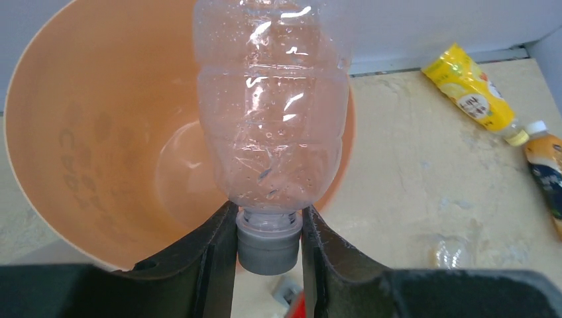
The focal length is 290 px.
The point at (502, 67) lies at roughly 22.7 inches from the camera.
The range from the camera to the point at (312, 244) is 3.6 inches.
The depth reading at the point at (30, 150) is 7.3 inches.
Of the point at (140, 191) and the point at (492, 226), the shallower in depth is the point at (140, 191).
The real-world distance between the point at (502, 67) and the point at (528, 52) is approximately 5.1 inches.
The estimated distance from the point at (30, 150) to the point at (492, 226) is 24.1 inches.
